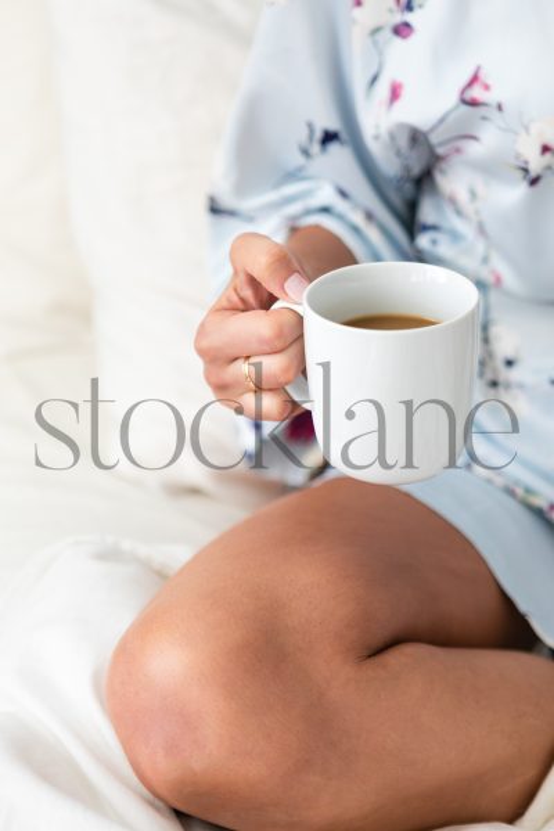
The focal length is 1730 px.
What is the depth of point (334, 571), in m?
0.94
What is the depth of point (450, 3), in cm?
97.7
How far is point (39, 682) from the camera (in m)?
0.94
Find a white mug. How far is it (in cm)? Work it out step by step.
Location: (389, 370)
Endpoints: (389, 265), (389, 484)
Apparent size = 484 - 265 = 219 px
Real size ≈ 10.3 cm
Depth = focal length · real size / apparent size = 1730 · 10.3 / 219 = 81.4 cm
